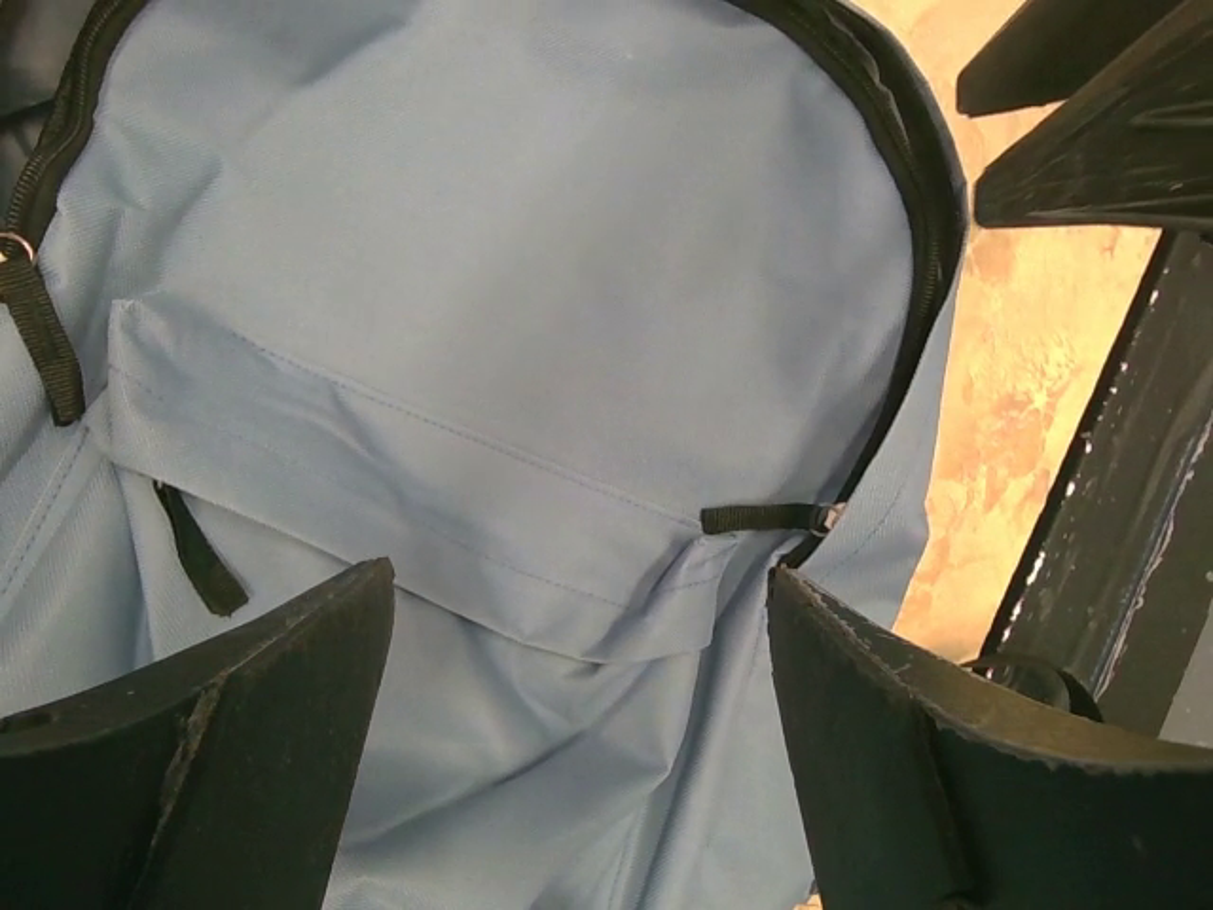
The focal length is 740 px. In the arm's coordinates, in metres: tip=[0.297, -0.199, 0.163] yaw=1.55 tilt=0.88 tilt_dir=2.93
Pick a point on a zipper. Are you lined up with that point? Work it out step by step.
Zipper: at (69, 124)
Where the gripper would land if lowered straight down: (513, 534)
Gap right in the picture ≈ -0.134 m
Gap up in the picture ≈ 0.122 m
Picture right, in the arm's axes = (cos(yaw), sin(yaw)) = (cos(1.55), sin(1.55)) = (0.021, 1.000)
Picture up, in the arm's axes = (-sin(yaw), cos(yaw)) = (-1.000, 0.021)
Move = gap right * picture right + gap up * picture up = -0.134 * (0.021, 1.000) + 0.122 * (-1.000, 0.021) = (-0.125, -0.131) m
Target = tip + move = (0.297, -0.199) + (-0.125, -0.131) = (0.172, -0.330) m
Length of the move = sqrt((-0.125)^2 + (-0.131)^2) = 0.181 m
Lined up (within 0.02 m)? 0.181 >= 0.02, so no
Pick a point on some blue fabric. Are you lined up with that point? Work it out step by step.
Blue fabric: at (469, 292)
Where the gripper would land if lowered straight down: (513, 534)
Gap right in the picture ≈ -0.017 m
Gap up in the picture ≈ 0.086 m
Picture right, in the arm's axes = (cos(yaw), sin(yaw)) = (cos(1.55), sin(1.55)) = (0.021, 1.000)
Picture up, in the arm's axes = (-sin(yaw), cos(yaw)) = (-1.000, 0.021)
Move = gap right * picture right + gap up * picture up = -0.017 * (0.021, 1.000) + 0.086 * (-1.000, 0.021) = (-0.086, -0.015) m
Target = tip + move = (0.297, -0.199) + (-0.086, -0.015) = (0.211, -0.214) m
Length of the move = sqrt((-0.086)^2 + (-0.015)^2) = 0.087 m
Lined up (within 0.02 m)? 0.087 >= 0.02, so no
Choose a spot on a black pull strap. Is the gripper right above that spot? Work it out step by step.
Black pull strap: at (213, 579)
Where the gripper would land if lowered straight down: (513, 534)
Gap right in the picture ≈ -0.092 m
Gap up in the picture ≈ -0.010 m
Picture right, in the arm's axes = (cos(yaw), sin(yaw)) = (cos(1.55), sin(1.55)) = (0.021, 1.000)
Picture up, in the arm's axes = (-sin(yaw), cos(yaw)) = (-1.000, 0.021)
Move = gap right * picture right + gap up * picture up = -0.092 * (0.021, 1.000) + (-0.010) * (-1.000, 0.021) = (0.008, -0.092) m
Target = tip + move = (0.297, -0.199) + (0.008, -0.092) = (0.305, -0.291) m
Length of the move = sqrt(0.008^2 + (-0.092)^2) = 0.092 m
Lined up (within 0.02 m)? 0.092 >= 0.02, so no
